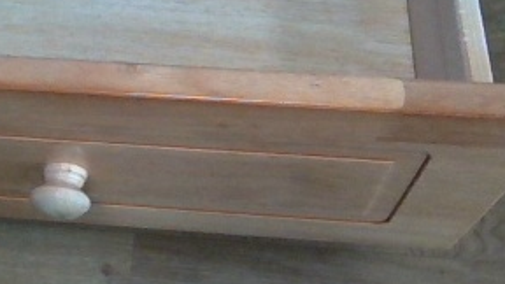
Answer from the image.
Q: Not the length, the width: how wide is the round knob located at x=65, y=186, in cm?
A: About 2.1 centimetres
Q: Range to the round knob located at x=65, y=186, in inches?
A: About 11.4 inches
